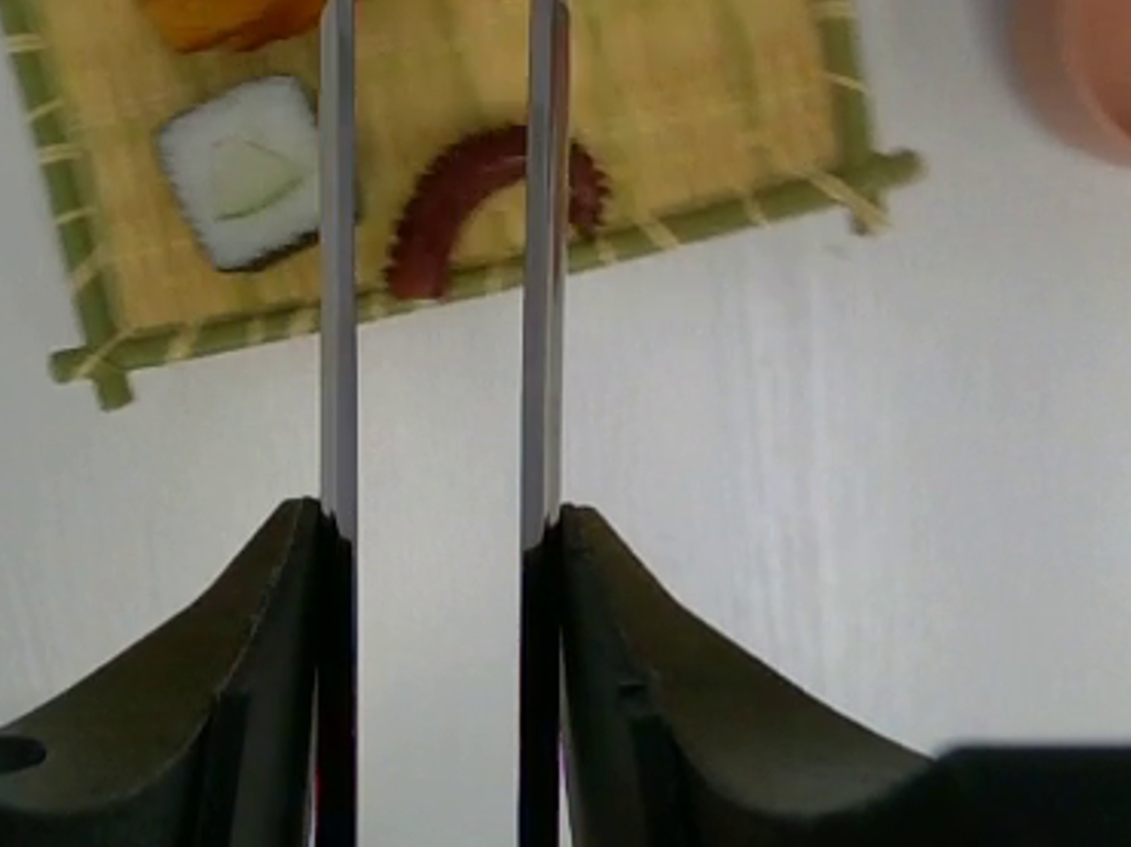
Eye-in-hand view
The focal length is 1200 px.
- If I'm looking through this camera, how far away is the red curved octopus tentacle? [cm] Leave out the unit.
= 29.8
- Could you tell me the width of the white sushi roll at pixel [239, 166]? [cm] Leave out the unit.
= 3.7
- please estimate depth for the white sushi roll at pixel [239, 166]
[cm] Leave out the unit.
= 29.3
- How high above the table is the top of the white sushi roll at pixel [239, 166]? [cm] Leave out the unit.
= 3.1
